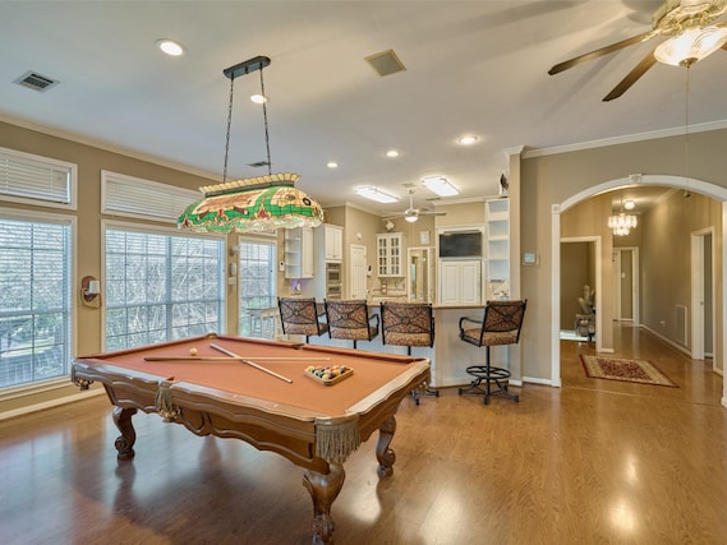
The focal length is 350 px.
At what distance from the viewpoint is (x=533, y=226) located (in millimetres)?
4590

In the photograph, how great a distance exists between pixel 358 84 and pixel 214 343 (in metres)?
2.64

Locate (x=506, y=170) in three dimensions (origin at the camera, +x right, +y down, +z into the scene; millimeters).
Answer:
(2110, -1511, 5303)

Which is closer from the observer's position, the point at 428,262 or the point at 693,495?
the point at 693,495

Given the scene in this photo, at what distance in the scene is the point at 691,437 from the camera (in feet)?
10.4

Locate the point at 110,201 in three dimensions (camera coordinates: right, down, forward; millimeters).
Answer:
(-3135, -886, 4305)

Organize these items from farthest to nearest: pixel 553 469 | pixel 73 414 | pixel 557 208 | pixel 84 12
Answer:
pixel 557 208 > pixel 73 414 > pixel 553 469 > pixel 84 12

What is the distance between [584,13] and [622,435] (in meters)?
3.29

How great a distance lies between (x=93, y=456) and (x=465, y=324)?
3.93 meters

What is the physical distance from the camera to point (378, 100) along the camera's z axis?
3.22 m

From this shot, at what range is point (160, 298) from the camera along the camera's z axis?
4.93 m

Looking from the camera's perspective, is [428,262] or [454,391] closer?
[454,391]

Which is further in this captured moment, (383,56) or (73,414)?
(73,414)

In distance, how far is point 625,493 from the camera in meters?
2.36

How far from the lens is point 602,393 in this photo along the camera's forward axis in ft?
14.0

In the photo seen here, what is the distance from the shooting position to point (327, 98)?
320 centimetres

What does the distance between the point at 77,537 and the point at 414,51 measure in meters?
3.63

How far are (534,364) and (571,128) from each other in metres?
2.82

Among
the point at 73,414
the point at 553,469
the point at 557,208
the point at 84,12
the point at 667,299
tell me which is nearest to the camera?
the point at 84,12

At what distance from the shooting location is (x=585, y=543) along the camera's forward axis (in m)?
1.92

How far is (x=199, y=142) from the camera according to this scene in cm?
422

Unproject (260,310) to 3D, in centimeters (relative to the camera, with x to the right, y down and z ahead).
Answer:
(-180, 67, 612)

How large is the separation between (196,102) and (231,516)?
333cm
